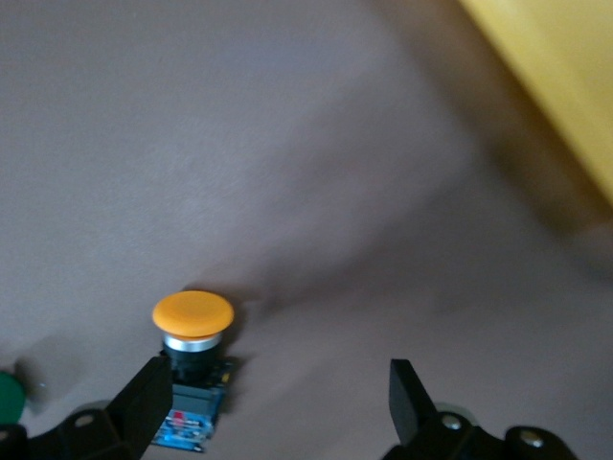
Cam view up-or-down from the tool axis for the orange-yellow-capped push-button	up
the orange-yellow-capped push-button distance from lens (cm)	19.0
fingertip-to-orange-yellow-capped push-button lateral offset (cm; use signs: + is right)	-4.8
